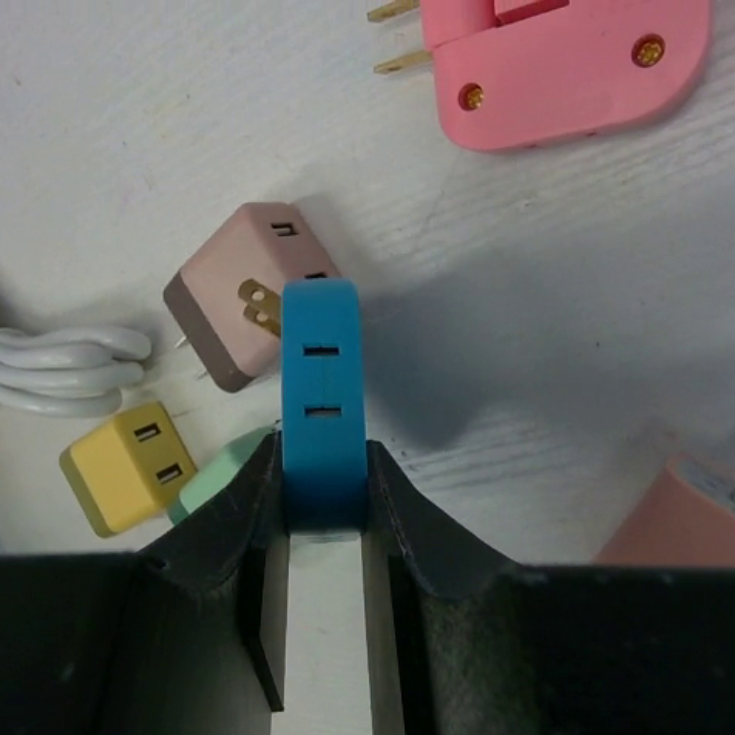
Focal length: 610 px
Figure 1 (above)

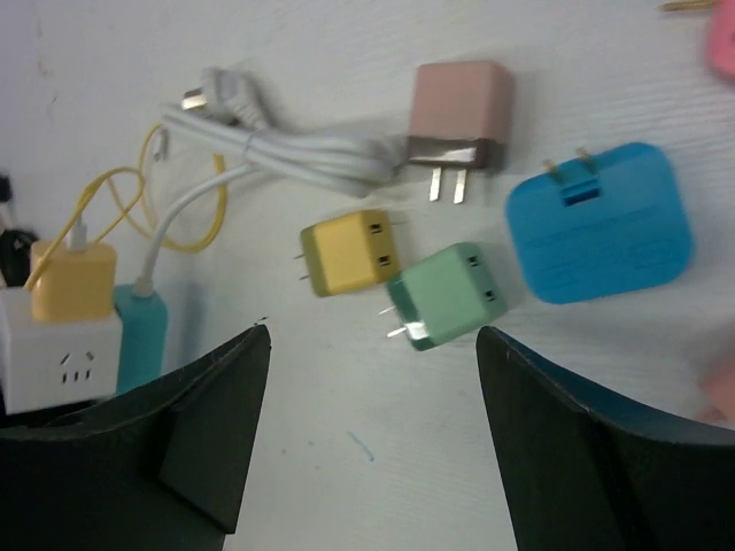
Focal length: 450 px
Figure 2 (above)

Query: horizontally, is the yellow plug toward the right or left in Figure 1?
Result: left
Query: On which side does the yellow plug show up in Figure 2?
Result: left
